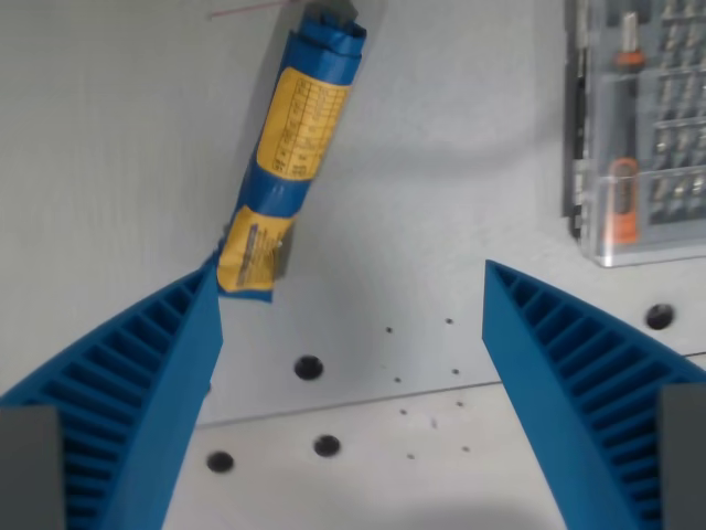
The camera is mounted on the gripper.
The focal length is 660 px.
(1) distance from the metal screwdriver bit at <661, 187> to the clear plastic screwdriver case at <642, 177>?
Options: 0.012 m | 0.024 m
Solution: 0.012 m
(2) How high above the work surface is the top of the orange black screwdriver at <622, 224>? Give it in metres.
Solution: 0.022 m
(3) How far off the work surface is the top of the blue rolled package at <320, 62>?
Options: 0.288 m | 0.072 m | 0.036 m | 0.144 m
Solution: 0.036 m
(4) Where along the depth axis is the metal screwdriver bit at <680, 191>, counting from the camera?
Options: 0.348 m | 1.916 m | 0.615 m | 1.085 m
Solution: 0.348 m
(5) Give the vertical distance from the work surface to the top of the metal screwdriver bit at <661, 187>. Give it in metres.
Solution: 0.018 m
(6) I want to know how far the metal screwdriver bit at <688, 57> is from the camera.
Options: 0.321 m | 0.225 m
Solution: 0.321 m
